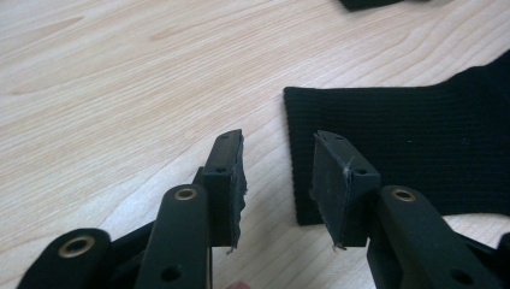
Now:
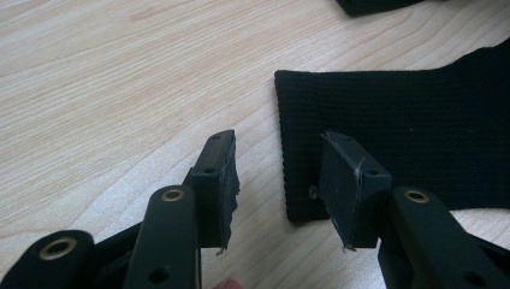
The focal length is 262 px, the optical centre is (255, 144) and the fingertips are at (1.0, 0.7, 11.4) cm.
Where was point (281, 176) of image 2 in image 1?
[291, 183]
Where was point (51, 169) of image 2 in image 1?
[78, 176]
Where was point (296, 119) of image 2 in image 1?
[304, 131]
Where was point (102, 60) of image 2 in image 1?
[124, 77]
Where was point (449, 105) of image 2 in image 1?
[444, 119]
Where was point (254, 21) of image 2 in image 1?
[263, 41]
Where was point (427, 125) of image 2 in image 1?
[424, 137]
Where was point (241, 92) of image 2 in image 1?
[252, 106]
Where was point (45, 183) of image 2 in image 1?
[73, 189]
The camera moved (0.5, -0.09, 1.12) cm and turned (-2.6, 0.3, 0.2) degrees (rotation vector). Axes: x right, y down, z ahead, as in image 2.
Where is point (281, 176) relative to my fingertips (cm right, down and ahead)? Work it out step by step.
Same point in image 1: (291, 183)
Lens distortion: small
Corrected for the turn = (291, 183) rotated by (2.6, -0.3, -0.2) degrees = (290, 171)
Shift in x = 290 − 281 = 9 px, too small to triangulate
Depth ≈ 11.8 cm
Right of the camera = (x − centre x) × depth / focal length = (281 − 255) × 11.8 / 262 = 1.2 cm
Down from the camera = (y − centre y) × depth / focal length = (176 − 144) × 11.8 / 262 = 1.4 cm
Offset = (right, down, depth) − fingertips = (1.2, 1.4, 11.8) − (1.0, 0.7, 11.4) = (0.2, 0.7, 0.4) cm
Between the fingers? yes
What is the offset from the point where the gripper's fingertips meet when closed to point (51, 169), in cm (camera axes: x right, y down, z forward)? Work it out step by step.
Same point in image 1: (78, 176)
Lens distortion: small
Corrected for the turn = (78, 176) rotated by (2.6, -0.3, -0.2) degrees = (77, 165)
Shift in x = 77 − 51 = 26 px
Pixels from centre = 77 − 255 = -178 px
Depth = (focal length × move right − pixels from centre × move ahead) / shift = (262 × 0.5 − (-178) × 1.12) / 26 = (131 − (-199.36)) / 26 = 330.36 / 26 = 12.7 cm
Right of the camera = (x − centre x) × depth / focal length = (51 − 255) × 12.7 / 262 = -9.9 cm
Down from the camera = (y − centre y) × depth / focal length = (169 − 144) × 12.7 / 262 = 1.2 cm
Offset = (right, down, depth) − fingertips = (-9.9, 1.2, 12.7) − (1.0, 0.7, 11.4) = (-10.9, 0.5, 1.3) cm
Between the fingers? no
